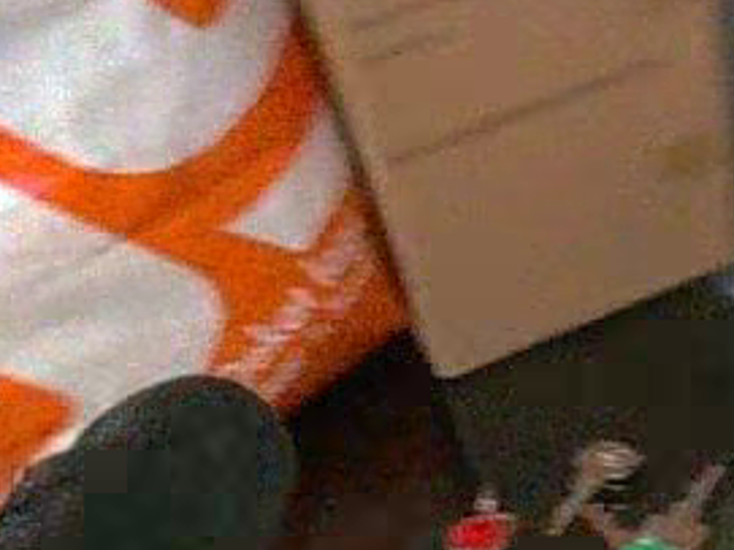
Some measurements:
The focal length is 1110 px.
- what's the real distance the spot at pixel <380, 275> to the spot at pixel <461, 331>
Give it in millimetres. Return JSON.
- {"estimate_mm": 47}
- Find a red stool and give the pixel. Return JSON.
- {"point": null}
